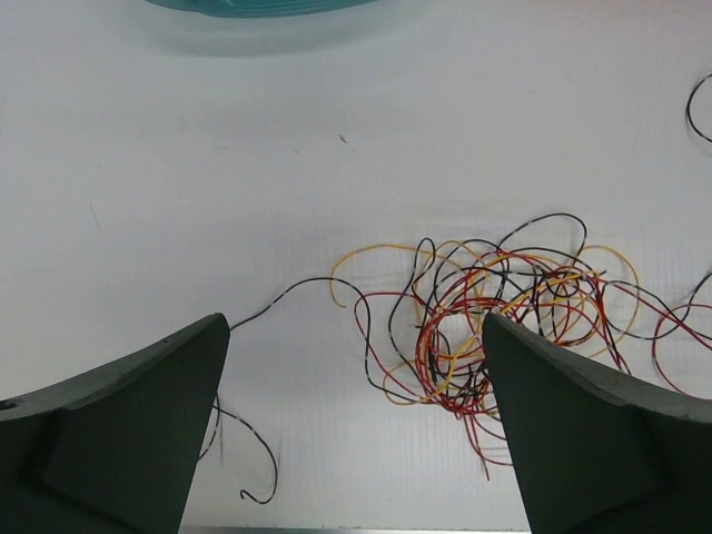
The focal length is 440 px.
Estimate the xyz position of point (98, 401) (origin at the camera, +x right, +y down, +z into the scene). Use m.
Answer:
(-0.043, 0.022, 0.078)

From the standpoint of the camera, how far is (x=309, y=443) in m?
0.306

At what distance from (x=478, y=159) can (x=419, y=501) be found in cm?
24.3

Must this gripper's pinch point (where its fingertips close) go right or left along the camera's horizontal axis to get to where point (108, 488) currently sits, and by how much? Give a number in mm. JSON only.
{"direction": "left", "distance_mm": 41}

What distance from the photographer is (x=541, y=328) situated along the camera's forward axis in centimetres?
29.2

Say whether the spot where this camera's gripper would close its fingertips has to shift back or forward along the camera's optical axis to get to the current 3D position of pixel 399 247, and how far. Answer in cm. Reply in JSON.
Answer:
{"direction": "forward", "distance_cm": 14.9}

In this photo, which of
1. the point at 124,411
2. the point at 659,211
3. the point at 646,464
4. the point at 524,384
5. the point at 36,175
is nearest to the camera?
the point at 646,464

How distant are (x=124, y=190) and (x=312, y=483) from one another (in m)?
0.251

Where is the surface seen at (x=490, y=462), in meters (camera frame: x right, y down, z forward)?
(0.105, 0.129, 0.296)

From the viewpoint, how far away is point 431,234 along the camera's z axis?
29.8 centimetres

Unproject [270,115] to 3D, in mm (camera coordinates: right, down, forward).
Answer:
(-49, -116, 306)

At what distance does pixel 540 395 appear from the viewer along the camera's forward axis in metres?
0.100

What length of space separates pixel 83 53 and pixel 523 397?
0.370 meters

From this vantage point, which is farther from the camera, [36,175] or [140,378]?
[36,175]

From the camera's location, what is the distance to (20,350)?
0.322 metres

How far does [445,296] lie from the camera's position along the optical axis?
0.974 feet

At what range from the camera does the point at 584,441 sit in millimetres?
80

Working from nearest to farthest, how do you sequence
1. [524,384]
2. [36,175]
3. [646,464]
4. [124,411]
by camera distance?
[646,464]
[124,411]
[524,384]
[36,175]

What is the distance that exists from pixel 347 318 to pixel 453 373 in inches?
3.26

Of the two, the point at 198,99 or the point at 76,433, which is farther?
the point at 198,99

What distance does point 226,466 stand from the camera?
0.311m

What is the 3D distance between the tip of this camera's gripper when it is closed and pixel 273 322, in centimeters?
16.4

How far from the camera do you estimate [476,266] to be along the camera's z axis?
0.971ft

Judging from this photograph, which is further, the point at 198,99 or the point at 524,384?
the point at 198,99

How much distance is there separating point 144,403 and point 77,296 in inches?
10.67

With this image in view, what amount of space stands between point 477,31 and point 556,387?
285 mm

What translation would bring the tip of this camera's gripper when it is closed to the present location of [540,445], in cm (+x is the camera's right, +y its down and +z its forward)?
(5.0, 2.3, -4.9)
